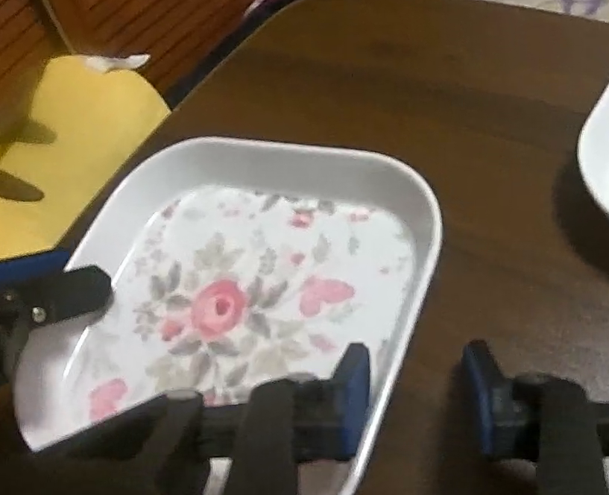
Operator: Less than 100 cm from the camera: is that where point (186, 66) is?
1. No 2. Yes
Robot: 2
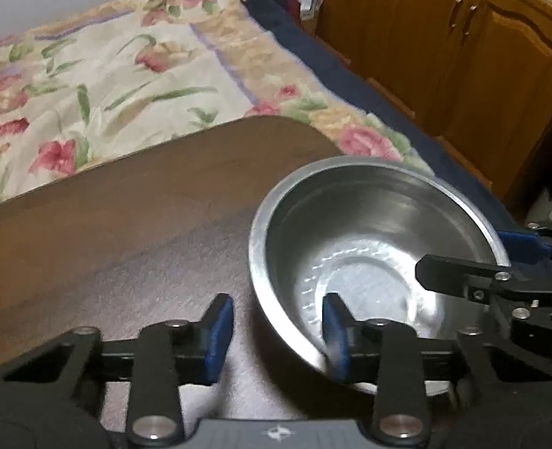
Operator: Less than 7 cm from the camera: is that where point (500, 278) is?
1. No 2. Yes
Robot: 1
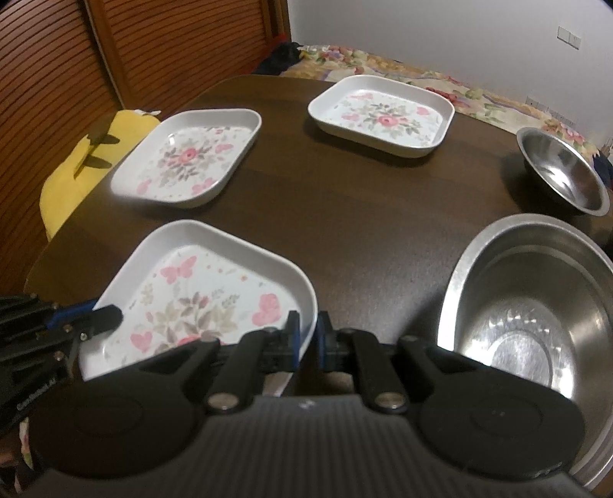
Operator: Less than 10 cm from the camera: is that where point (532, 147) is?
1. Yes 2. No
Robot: 2
